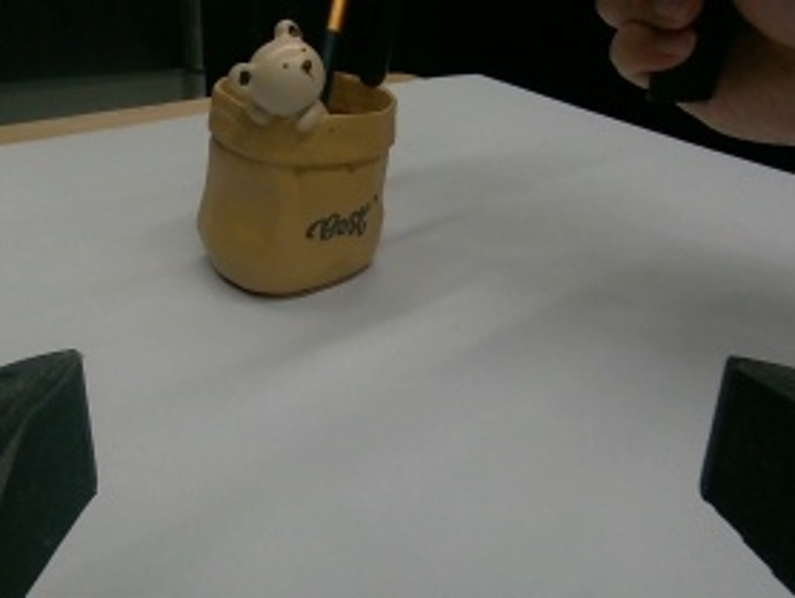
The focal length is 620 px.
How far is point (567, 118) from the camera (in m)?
0.544
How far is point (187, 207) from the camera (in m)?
0.340
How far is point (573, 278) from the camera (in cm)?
31.3
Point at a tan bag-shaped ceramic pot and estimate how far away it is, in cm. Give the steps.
Pixel: (295, 184)
Edges: (206, 173), (382, 193)
Size in the image = sqrt((382 - 206)^2 + (193 - 173)^2) = 177 px
Real size ≈ 7.6 cm
Depth = focal length * real size / size in the image = 620 * 7.6 / 177 = 26.6 cm
